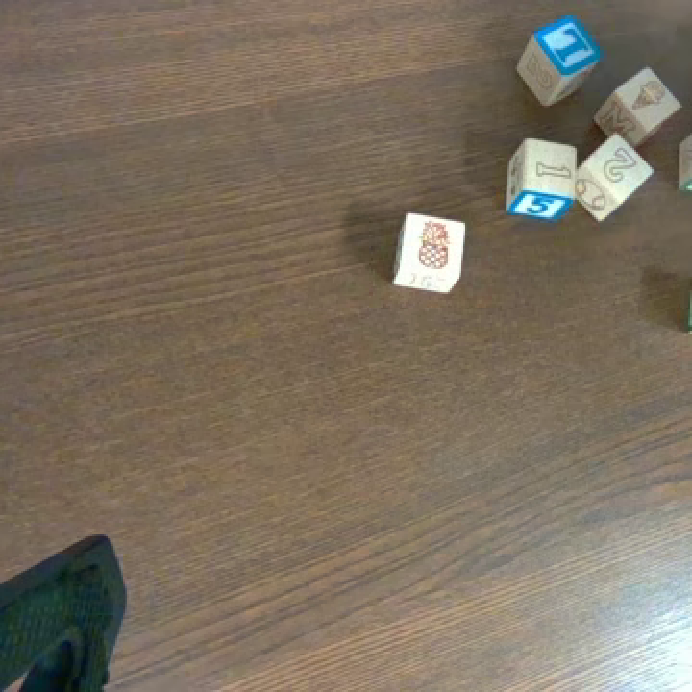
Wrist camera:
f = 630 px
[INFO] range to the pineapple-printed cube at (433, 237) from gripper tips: 23.5 cm
